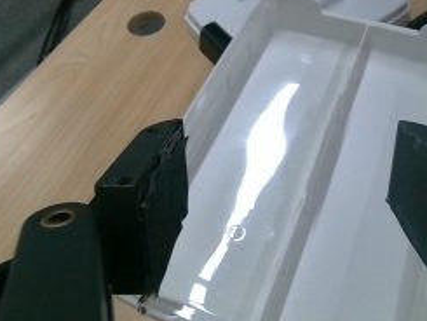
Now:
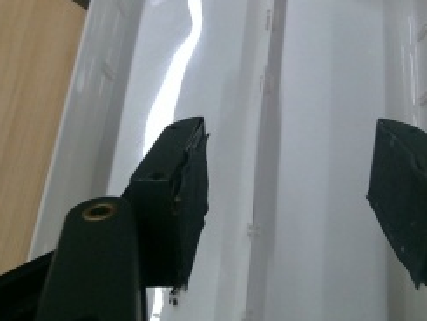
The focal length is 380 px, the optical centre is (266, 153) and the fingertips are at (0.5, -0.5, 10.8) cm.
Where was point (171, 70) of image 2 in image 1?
[271, 100]
